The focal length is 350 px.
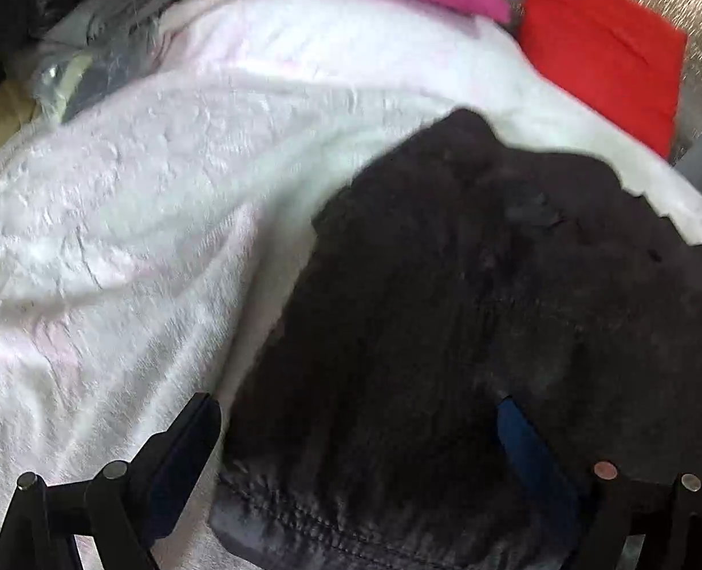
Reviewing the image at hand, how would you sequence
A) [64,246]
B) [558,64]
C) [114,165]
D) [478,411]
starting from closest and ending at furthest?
[478,411] → [64,246] → [114,165] → [558,64]

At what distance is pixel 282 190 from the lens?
0.676 feet

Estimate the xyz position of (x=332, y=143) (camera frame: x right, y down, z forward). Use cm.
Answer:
(-1.3, -10.5, 24.5)

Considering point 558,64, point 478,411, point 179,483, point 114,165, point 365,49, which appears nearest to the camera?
point 179,483

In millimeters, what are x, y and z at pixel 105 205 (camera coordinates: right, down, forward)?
(-171, -57, 197)

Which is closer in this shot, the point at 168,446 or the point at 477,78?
the point at 168,446

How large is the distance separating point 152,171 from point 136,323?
13.0cm

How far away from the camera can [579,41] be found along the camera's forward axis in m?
0.43

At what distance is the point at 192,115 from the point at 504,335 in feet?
0.99

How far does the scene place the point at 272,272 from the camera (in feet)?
0.59

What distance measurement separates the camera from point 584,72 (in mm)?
439

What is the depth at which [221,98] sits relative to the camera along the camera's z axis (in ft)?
0.95

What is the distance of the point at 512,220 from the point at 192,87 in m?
0.34

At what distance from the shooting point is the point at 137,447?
120mm

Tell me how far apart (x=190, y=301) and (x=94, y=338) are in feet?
0.19

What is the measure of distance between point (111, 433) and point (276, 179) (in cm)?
17.0

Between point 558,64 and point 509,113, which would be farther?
point 558,64

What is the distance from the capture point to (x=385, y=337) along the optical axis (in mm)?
124

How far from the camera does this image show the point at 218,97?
292mm

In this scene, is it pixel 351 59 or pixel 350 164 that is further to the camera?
pixel 351 59

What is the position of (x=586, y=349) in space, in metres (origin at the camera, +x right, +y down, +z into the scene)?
(0.103, 0.027, 0.127)

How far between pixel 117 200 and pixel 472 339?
234mm

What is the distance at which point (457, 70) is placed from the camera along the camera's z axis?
327 millimetres
